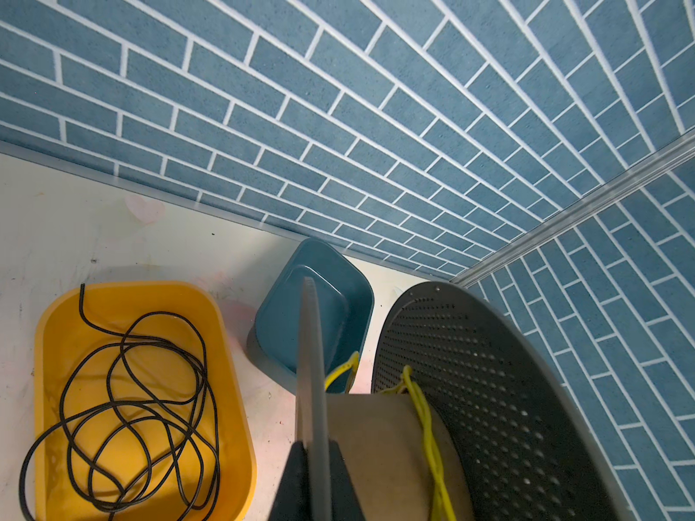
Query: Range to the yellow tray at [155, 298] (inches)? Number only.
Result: 13
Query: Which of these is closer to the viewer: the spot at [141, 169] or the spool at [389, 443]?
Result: spool at [389, 443]
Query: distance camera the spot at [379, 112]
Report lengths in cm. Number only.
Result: 46
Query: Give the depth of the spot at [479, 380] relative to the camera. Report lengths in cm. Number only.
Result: 11
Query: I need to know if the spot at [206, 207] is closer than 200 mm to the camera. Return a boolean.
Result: false
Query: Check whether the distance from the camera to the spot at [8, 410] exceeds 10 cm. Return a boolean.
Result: true
